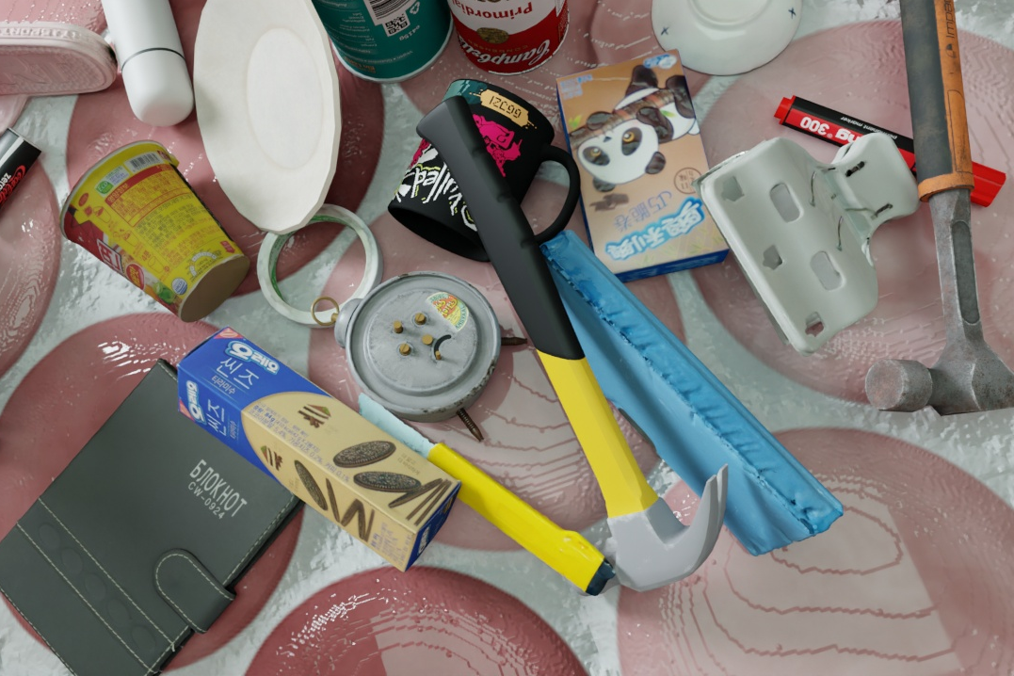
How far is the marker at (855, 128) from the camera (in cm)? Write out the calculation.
Edge pixels: (777, 108), (998, 191)
Real span parallel to the image plane ~ 15.8 cm
Span in the image = sqrt((998 - 777)**2 + (191 - 108)**2) = 236 px
Focal length ~ 860 px
Depth = focal length * real span / span in the image = 860 * 15.8 / 236 = 57.6 cm
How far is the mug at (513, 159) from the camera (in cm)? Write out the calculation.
Edge pixels: (526, 100), (450, 252)
Real span parallel to the image plane ~ 11.7 cm
Span in the image = sqrt((526 - 450)**2 + (252 - 100)**2) = 170 px
Depth = focal length * real span / span in the image = 860 * 11.7 / 170 = 59.2 cm
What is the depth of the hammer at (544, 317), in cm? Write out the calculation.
Edge pixels: (459, 96), (673, 582)
Real span parallel to the image plane ~ 32.4 cm
Span in the image = sqrt((673 - 459)**2 + (582 - 96)**2) = 531 px
Depth = focal length * real span / span in the image = 860 * 32.4 / 531 = 52.5 cm
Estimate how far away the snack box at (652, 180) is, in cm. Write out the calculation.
Edge pixels: (617, 63), (666, 273)
Real span parallel to the image plane ~ 15.0 cm
Span in the image = sqrt((666 - 617)**2 + (273 - 63)**2) = 216 px
Depth = focal length * real span / span in the image = 860 * 15.0 / 216 = 59.7 cm
